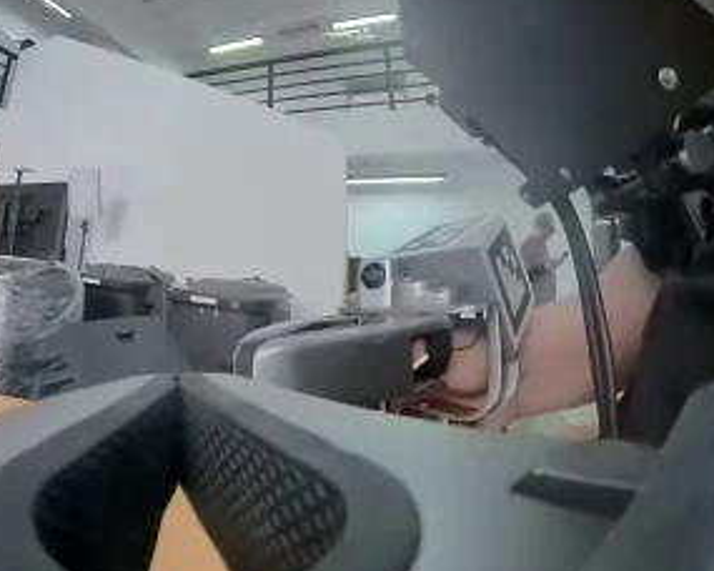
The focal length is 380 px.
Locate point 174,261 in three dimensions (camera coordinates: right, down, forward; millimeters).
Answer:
(-1636, -164, 3229)

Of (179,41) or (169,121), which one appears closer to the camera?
(169,121)

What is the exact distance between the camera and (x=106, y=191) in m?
3.280

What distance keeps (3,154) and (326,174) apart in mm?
4564

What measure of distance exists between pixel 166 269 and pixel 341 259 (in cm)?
161.0

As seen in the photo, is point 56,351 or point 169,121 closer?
point 56,351

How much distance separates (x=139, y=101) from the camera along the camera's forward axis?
3205mm

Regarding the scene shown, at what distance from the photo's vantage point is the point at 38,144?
3.352 m

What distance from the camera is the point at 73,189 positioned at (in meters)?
2.728

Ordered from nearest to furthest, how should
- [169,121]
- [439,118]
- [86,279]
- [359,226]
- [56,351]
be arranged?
[56,351] → [86,279] → [169,121] → [439,118] → [359,226]

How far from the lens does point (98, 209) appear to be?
2.857 metres

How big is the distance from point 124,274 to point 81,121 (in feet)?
8.365

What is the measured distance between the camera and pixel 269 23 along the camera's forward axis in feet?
24.491

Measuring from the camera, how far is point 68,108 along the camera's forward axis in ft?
10.810

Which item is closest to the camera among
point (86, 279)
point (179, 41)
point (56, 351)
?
point (56, 351)

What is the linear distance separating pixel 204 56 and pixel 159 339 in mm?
9447

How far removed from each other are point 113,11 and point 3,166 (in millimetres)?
4546

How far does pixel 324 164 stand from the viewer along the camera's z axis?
311.0cm

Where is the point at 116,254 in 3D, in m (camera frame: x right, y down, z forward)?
(-2.352, -0.216, 3.289)

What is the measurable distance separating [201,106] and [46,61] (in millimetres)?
2957

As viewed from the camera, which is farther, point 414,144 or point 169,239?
point 414,144

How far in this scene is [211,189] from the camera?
3183mm

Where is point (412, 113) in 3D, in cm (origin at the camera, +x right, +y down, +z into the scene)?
(81.8, -211.6, 478.9)
